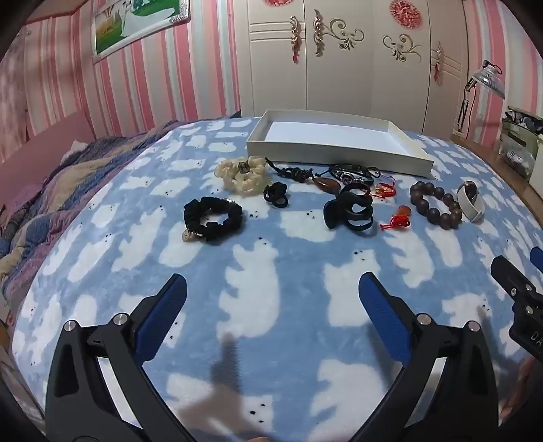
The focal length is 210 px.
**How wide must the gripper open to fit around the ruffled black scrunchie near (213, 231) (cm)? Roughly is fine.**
6

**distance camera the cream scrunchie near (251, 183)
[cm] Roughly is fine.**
26

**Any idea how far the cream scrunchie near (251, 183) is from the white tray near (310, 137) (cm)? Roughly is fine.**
23

